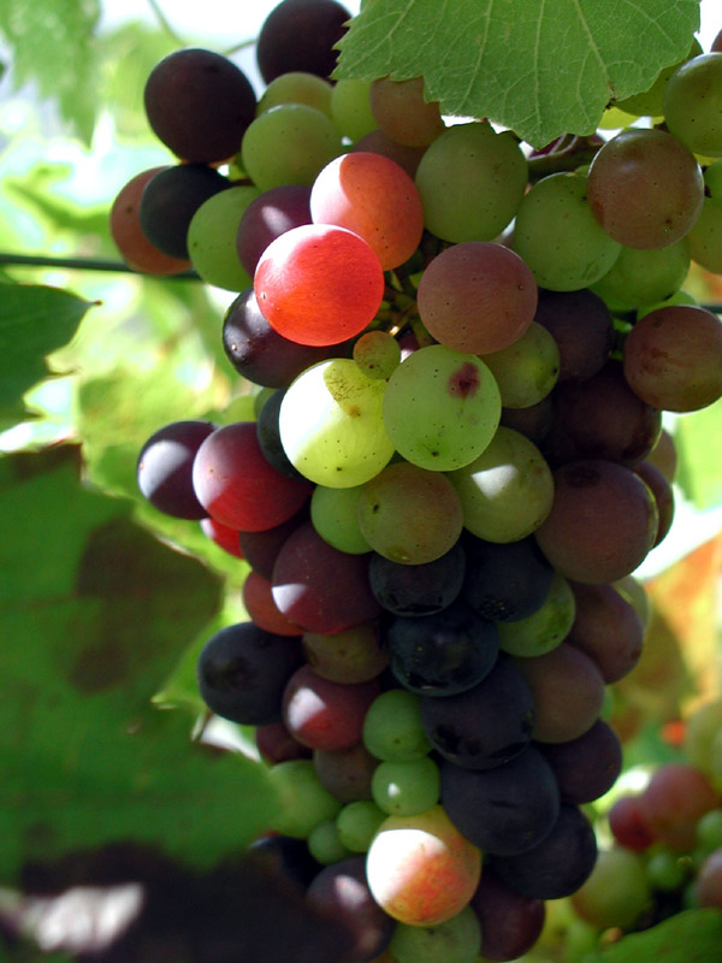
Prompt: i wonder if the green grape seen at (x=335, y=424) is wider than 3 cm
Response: No

